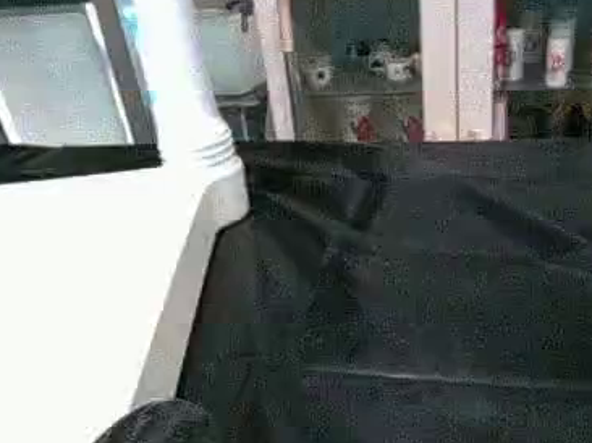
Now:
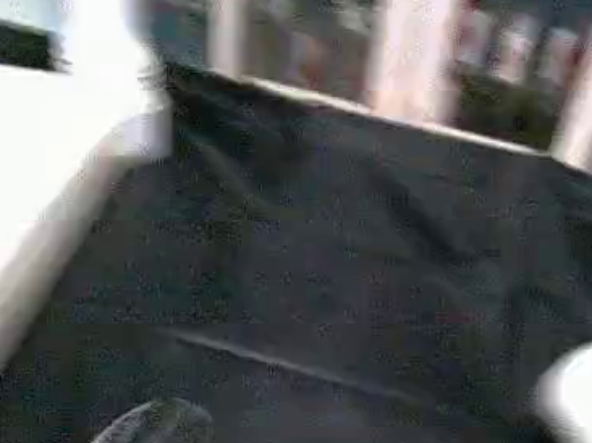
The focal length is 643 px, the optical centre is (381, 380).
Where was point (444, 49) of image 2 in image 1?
[488, 73]
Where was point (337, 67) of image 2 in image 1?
[391, 116]
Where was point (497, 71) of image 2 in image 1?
[544, 80]
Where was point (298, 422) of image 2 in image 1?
[452, 429]
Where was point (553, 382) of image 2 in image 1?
out of view
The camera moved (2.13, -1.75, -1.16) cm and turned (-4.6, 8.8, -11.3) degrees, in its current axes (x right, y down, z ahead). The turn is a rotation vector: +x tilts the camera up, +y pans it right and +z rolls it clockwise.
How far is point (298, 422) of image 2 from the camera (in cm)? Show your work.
In image 1: (452, 429)
Lens distortion: small
Corrected for the turn = (452, 429) rotated by (4.6, -8.8, 11.3) degrees = (348, 381)
Parallax in x = 348 − 298 = 50 px
Pixels from centre = 348 − 381 = -33 px
Depth = (focal length × move right − pixels from centre × move ahead) / parallax = (643 × 2.13 − (-33) × (-1.16)) / 50 = (1369.59 − 38.28) / 50 = 1331.31 / 50 = 26.6 cm
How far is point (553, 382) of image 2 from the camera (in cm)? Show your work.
In image 1: out of view, so can't triangulate
Depth by eye ≈ 26.7 cm
